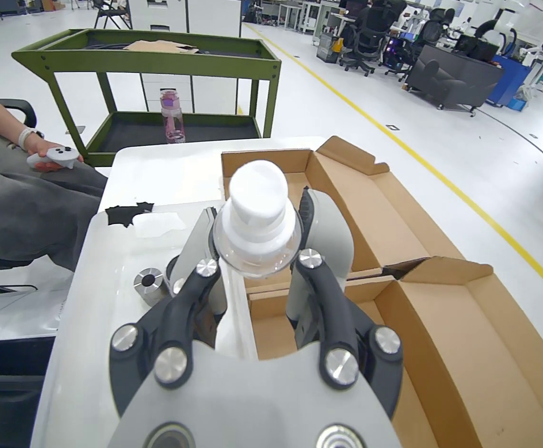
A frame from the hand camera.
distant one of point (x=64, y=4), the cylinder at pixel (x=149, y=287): Point (x=64, y=4).
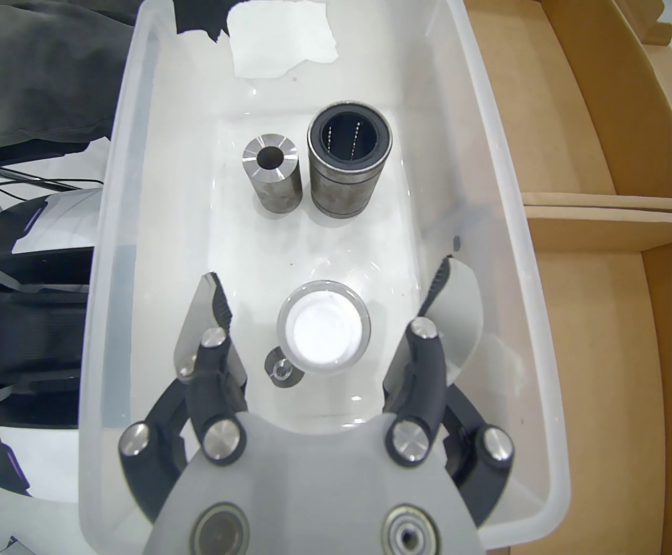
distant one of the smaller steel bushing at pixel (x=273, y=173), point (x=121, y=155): The smaller steel bushing at pixel (x=273, y=173).
